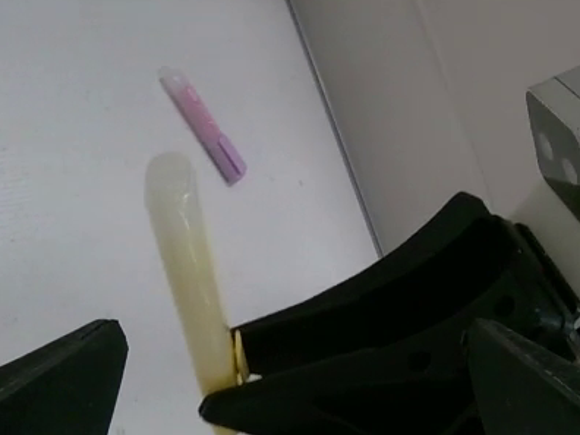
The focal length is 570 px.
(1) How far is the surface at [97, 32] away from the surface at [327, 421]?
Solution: It's about 407mm.
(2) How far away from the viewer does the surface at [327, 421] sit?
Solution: 200mm, roughly.
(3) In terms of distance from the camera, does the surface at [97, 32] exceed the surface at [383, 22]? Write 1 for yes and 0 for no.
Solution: 0
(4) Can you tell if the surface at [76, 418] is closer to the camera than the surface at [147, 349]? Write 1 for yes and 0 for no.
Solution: 1
